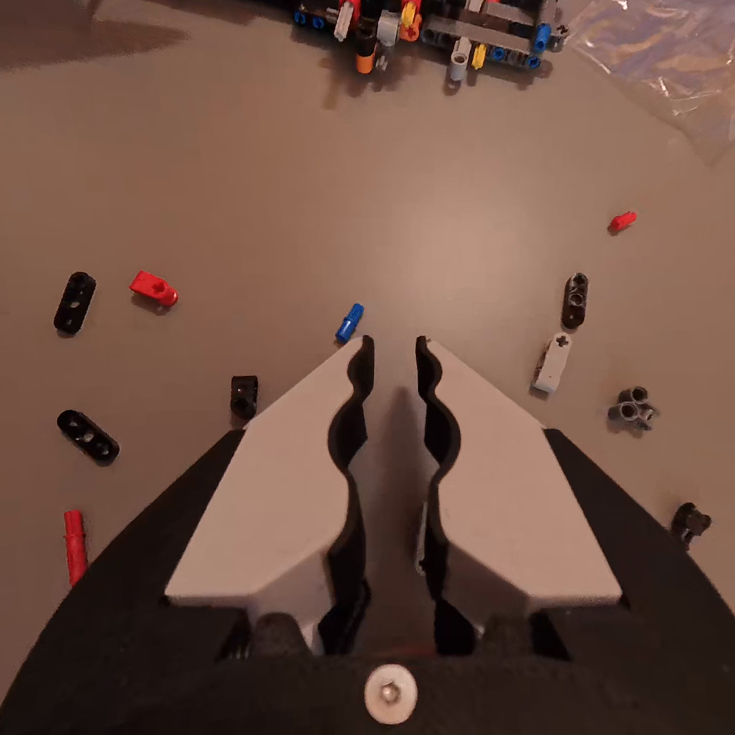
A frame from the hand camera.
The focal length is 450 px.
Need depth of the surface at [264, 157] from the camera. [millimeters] about 196 mm
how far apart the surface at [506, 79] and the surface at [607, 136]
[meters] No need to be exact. about 0.05 m
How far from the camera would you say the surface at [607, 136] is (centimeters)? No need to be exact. about 20 cm
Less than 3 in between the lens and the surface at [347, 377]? nope
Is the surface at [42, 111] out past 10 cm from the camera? yep
